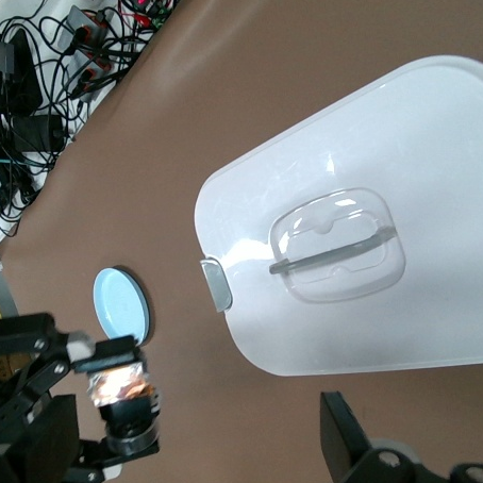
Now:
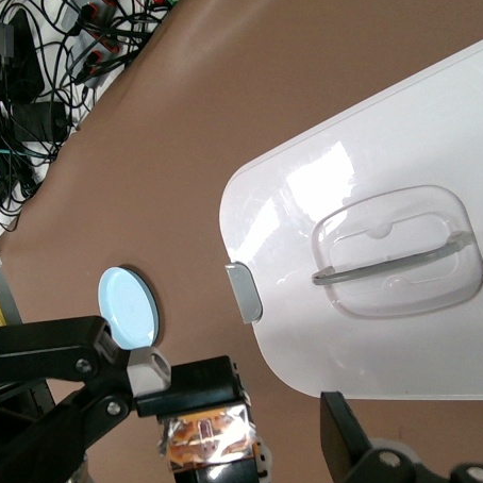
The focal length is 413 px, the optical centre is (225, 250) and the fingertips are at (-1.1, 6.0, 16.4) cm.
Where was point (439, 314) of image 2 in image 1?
[372, 297]
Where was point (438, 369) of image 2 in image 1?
[374, 345]
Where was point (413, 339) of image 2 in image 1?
[353, 320]
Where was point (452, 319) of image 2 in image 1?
[382, 301]
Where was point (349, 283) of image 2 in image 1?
[300, 272]
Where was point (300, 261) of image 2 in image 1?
[261, 254]
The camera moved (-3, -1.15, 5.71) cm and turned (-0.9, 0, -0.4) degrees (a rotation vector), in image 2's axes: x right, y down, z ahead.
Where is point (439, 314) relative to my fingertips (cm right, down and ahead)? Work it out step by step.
In image 1: (372, 297)
Lens distortion: small
Corrected for the turn = (372, 297) rotated by (0.9, 0, 0.4) degrees = (371, 291)
Shift in x = 371 - 439 = -68 px
Pixels from centre = 371 - 225 = 146 px
Depth = (focal length * move right - pixels from centre * move ahead) / shift = (413 * (-3) - 146 * 5.71) / (-68) = (-1239 - 833.66) / (-68) = -2072.66 / (-68) = 30.5 cm
Right of the camera = (x - centre x) * depth / focal length = (439 - 225) * 30.5 / 413 = 15.8 cm
Down from the camera = (y - centre y) * depth / focal length = (314 - 250) * 30.5 / 413 = 4.7 cm
From the fingertips = (right, down, depth) - fingertips = (15.8, 4.7, 30.5) - (-1.1, 6.0, 16.4) = (16.9, -1.3, 14.1) cm
Would closing now pinch that exact spot? no
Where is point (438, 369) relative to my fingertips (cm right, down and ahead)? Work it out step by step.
In image 1: (374, 345)
Lens distortion: small
Corrected for the turn = (374, 345) rotated by (0.9, 0, 0.4) degrees = (373, 339)
Shift in x = 373 - 438 = -65 px
Pixels from centre = 373 - 225 = 148 px
Depth = (focal length * move right - pixels from centre * move ahead) / shift = (413 * (-3) - 148 * 5.71) / (-65) = (-1239 - 845.08) / (-65) = -2084.08 / (-65) = 32.1 cm
Right of the camera ≈ 16.8 cm
Down from the camera ≈ 9.3 cm
From the fingertips = (right, down, depth) - fingertips = (16.8, 9.3, 32.1) - (-1.1, 6.0, 16.4) = (17.9, 3.3, 15.7) cm
Would closing now pinch that exact spot? no
